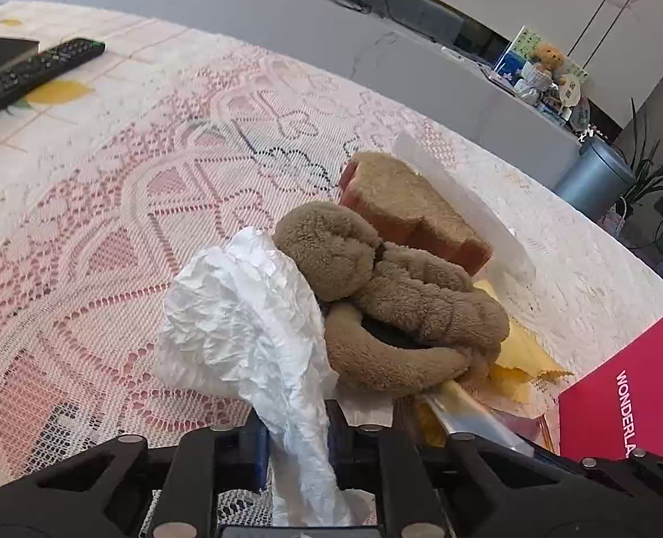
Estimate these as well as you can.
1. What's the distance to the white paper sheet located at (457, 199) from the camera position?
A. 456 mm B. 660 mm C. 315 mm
C.
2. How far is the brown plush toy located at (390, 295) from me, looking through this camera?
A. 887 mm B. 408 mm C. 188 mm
C.
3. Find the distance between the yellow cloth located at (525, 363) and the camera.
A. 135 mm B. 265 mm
B.
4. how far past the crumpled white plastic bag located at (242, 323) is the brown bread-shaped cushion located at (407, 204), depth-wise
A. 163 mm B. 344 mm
A.
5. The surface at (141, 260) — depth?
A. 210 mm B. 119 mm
A.
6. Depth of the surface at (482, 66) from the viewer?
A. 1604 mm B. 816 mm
A.
